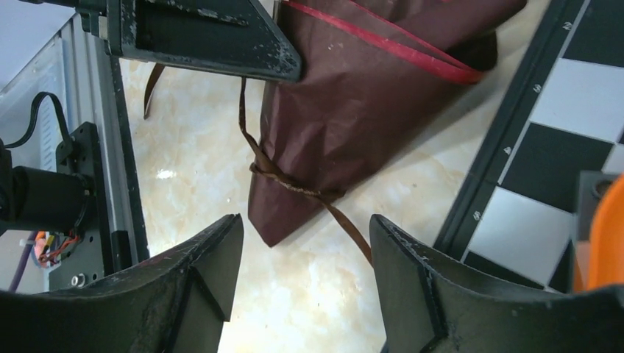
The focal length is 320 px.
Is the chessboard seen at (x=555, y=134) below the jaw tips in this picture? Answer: No.
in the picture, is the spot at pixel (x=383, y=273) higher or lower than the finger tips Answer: In the picture, the spot at pixel (x=383, y=273) appears lower than the finger tips.
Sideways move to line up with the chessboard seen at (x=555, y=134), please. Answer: It comes to 12 cm to the right.
